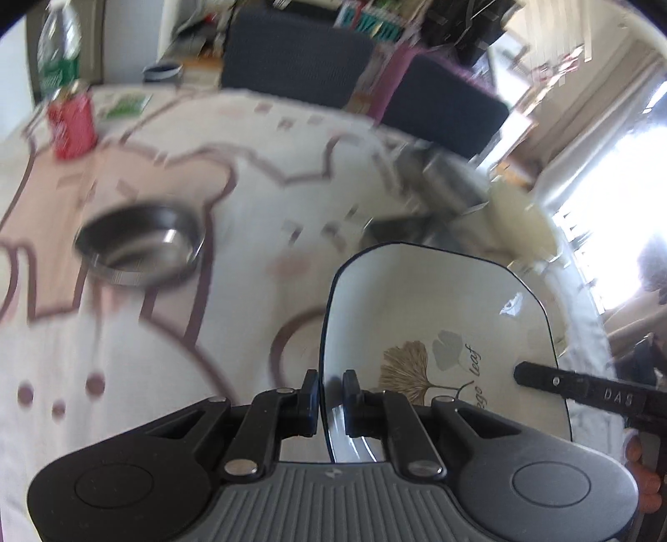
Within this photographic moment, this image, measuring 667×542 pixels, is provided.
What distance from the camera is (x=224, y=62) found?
1.953 ft

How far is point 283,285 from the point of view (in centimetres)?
28.9

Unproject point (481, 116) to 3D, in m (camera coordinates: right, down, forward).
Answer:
(0.497, -0.624, 0.810)

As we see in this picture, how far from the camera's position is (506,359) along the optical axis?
0.637 ft

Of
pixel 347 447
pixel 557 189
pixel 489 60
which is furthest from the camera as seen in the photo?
pixel 557 189

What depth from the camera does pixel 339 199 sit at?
1.212ft

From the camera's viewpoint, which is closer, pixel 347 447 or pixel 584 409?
pixel 347 447

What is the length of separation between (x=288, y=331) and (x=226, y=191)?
17.6cm

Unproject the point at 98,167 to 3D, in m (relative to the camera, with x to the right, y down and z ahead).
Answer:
(-0.283, -0.166, 0.271)

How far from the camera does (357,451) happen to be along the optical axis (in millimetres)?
131

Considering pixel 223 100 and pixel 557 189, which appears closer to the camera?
pixel 223 100

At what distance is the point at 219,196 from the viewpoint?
12.24 inches

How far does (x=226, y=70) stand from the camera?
24.36 inches

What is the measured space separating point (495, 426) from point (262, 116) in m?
0.490

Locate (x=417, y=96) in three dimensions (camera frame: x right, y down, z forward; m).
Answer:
(0.268, -0.659, 0.797)

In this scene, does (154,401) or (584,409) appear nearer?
(154,401)

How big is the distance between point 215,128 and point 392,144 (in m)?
0.294

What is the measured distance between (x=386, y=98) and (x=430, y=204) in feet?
4.982

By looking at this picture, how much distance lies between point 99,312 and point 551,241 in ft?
2.152

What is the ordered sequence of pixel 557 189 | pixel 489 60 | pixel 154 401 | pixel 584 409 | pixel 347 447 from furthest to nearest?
pixel 557 189 > pixel 489 60 > pixel 584 409 > pixel 154 401 > pixel 347 447

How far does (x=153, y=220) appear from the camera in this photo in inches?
9.49

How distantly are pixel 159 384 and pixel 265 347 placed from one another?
94 mm

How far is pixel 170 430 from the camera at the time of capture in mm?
70
